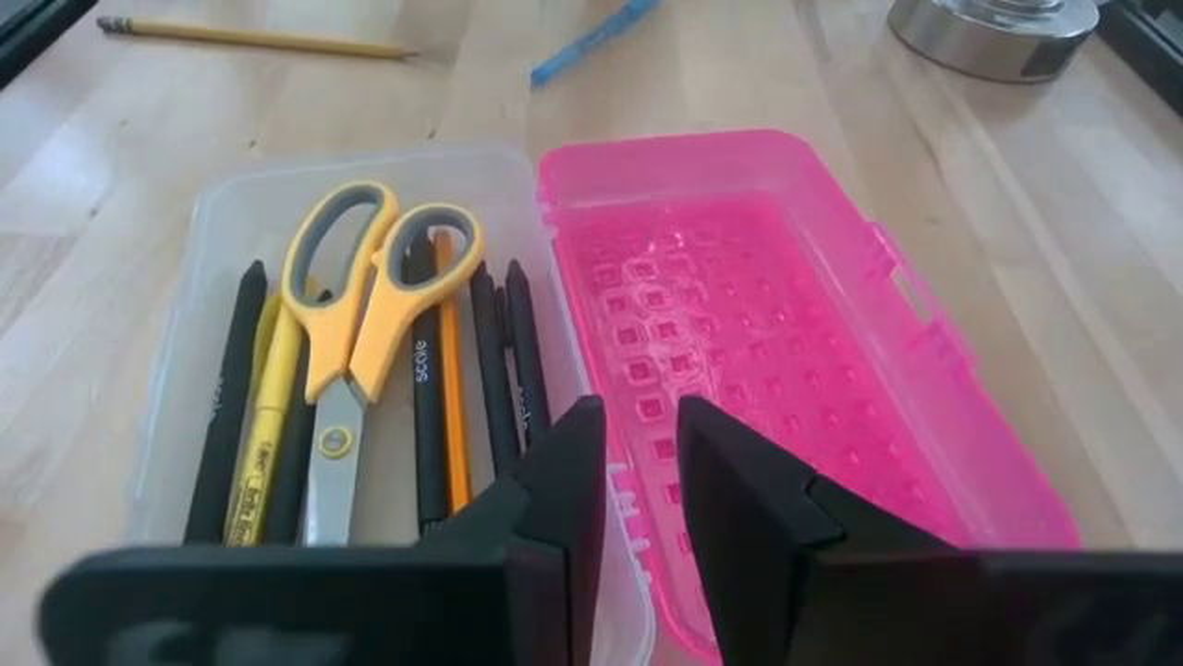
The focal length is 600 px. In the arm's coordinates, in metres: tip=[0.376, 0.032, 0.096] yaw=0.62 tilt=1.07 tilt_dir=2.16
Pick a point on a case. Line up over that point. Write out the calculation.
Case: at (204, 278)
Where the gripper would land: (610, 578)
Offset right in the image ≈ -0.167 m
Offset up in the image ≈ 0.121 m
Image right, in the arm's axes = (cos(yaw), sin(yaw)) = (cos(0.62), sin(0.62)) = (0.814, 0.581)
Image up, in the arm's axes = (-sin(yaw), cos(yaw)) = (-0.581, 0.814)
Move = offset right · image right + offset up · image up = -0.167 · (0.814, 0.581) + 0.121 · (-0.581, 0.814) = (-0.206, 0.001) m
Target = tip + move = (0.376, 0.032) + (-0.206, 0.001) = (0.170, 0.033) m
Distance to move = √((-0.206)² + 0.001²) = 0.206 m
Lined up to begin with (within 0.02 m)? 0.206 ≥ 0.02, so no
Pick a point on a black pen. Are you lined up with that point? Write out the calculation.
Black pen: at (426, 411)
Where the gripper would land: (610, 578)
Offset right in the image ≈ -0.063 m
Offset up in the image ≈ 0.058 m
Image right, in the arm's axes = (cos(yaw), sin(yaw)) = (cos(0.62), sin(0.62)) = (0.814, 0.581)
Image up, in the arm's axes = (-sin(yaw), cos(yaw)) = (-0.581, 0.814)
Move = offset right · image right + offset up · image up = -0.063 · (0.814, 0.581) + 0.058 · (-0.581, 0.814) = (-0.085, 0.011) m
Target = tip + move = (0.376, 0.032) + (-0.085, 0.011) = (0.291, 0.043) m
Distance to move = √((-0.085)² + 0.011²) = 0.086 m
Lined up (within 0.02 m)? 0.086 ≥ 0.02, so no
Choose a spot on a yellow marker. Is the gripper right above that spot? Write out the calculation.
Yellow marker: at (257, 461)
Where the gripper would land: (610, 578)
Offset right in the image ≈ -0.114 m
Offset up in the image ≈ 0.036 m
Image right, in the arm's axes = (cos(yaw), sin(yaw)) = (cos(0.62), sin(0.62)) = (0.814, 0.581)
Image up, in the arm's axes = (-sin(yaw), cos(yaw)) = (-0.581, 0.814)
Move = offset right · image right + offset up · image up = -0.114 · (0.814, 0.581) + 0.036 · (-0.581, 0.814) = (-0.114, -0.037) m
Target = tip + move = (0.376, 0.032) + (-0.114, -0.037) = (0.262, -0.005) m
Distance to move = √((-0.114)² + (-0.037)²) = 0.120 m
Lined up (within 0.02 m)? 0.120 ≥ 0.02, so no
